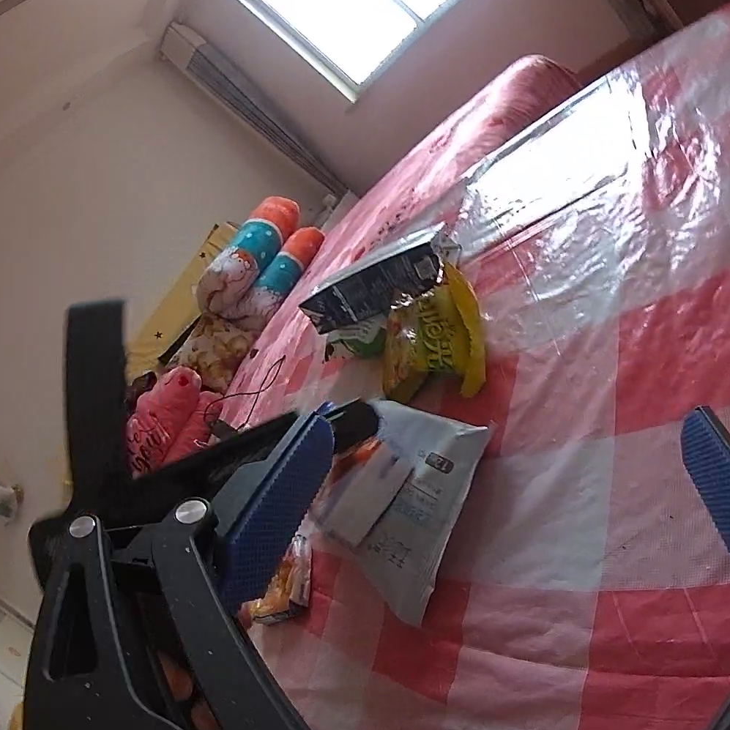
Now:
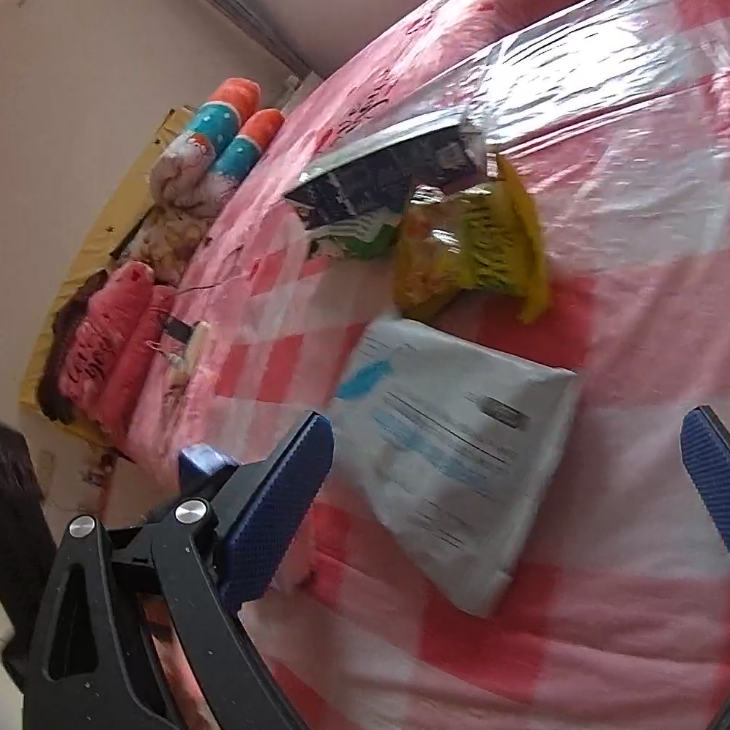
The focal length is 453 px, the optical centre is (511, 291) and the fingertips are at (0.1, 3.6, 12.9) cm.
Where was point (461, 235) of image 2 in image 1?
[417, 330]
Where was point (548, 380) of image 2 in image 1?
[468, 434]
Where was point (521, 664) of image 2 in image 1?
[443, 668]
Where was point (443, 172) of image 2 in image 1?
[421, 282]
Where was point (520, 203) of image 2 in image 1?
[460, 301]
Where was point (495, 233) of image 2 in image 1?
[442, 326]
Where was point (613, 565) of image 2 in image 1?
[509, 580]
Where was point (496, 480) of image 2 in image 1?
[430, 514]
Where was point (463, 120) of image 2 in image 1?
[439, 237]
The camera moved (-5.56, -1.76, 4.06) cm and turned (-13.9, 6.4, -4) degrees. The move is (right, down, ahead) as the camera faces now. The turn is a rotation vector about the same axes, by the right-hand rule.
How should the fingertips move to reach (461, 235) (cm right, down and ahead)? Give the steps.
Match in image 1: (417, 330)
Lens distortion: small
Corrected for the turn = (417, 330) rotated by (13.9, -6.4, 4) degrees = (363, 210)
Shift in x = 363 - 461 = -98 px
Pixels from centre = 363 - 511 = -148 px
Depth = (focal length · move right - pixels from centre · move ahead) / shift = (453 · (-5.56) - (-148) · 4.06) / (-98) = (-2518.68 - (-600.88)) / (-98) = -1917.8 / (-98) = 19.6 cm
Right of the camera = (x - centre x) · depth / focal length = (461 - 511) · 19.6 / 453 = -2.2 cm
Down from the camera = (y - centre y) · depth / focal length = (235 - 291) · 19.6 / 453 = -2.4 cm
Offset = (right, down, depth) - fingertips = (-2.2, -2.4, 19.6) - (0.1, 3.6, 12.9) = (-2.3, -6.0, 6.7) cm
Is that point where the fingertips would close? no
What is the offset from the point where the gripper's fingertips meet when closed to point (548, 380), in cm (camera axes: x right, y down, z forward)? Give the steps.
Match in image 1: (468, 434)
Lens distortion: small
Corrected for the turn = (468, 434) rotated by (13.9, -6.4, 4) degrees = (413, 316)
Shift in x = 413 - 548 = -135 px
Pixels from centre = 413 - 511 = -98 px
Depth = (focal length · move right - pixels from centre · move ahead) / shift = (453 · (-5.56) - (-98) · 4.06) / (-135) = (-2518.68 - (-397.88)) / (-135) = -2120.8 / (-135) = 15.7 cm
Right of the camera = (x - centre x) · depth / focal length = (548 - 511) · 15.7 / 453 = 1.3 cm
Down from the camera = (y - centre y) · depth / focal length = (380 - 291) · 15.7 / 453 = 3.1 cm
Offset = (right, down, depth) - fingertips = (1.3, 3.1, 15.7) - (0.1, 3.6, 12.9) = (1.2, -0.5, 2.8) cm
Is that point where the fingertips would close? no
